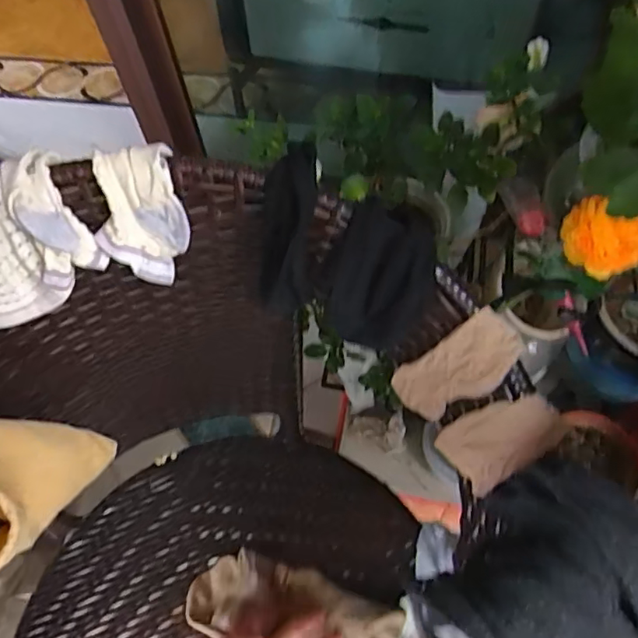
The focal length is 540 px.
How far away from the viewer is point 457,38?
3.798 ft

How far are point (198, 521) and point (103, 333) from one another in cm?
24.9

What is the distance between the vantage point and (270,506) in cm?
59.6

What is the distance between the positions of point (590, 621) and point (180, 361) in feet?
1.303

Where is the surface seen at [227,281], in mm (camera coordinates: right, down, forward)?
(-79, -33, 464)

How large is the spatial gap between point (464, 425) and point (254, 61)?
1167 mm

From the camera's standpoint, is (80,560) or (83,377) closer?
(83,377)

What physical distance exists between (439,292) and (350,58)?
3.295 feet

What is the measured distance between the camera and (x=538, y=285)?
1.900 feet

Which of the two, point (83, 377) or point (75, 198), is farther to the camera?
point (83, 377)

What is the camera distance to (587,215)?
473 mm

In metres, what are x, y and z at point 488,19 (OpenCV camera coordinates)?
(0.346, -0.612, 1.099)

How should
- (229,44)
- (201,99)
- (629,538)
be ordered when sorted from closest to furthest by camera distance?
(629,538), (229,44), (201,99)

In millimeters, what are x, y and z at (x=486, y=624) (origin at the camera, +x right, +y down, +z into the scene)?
(75, 137, 241)

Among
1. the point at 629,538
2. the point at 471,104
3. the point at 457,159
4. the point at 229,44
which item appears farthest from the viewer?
the point at 229,44

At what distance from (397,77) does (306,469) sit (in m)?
1.028

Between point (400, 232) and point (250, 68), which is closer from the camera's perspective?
point (400, 232)

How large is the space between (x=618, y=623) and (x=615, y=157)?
30.0cm

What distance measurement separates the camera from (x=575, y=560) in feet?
0.810

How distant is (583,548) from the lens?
0.812 feet

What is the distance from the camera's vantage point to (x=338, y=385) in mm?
944

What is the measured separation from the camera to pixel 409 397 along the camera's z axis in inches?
18.26

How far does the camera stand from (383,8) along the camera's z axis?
113.3 cm
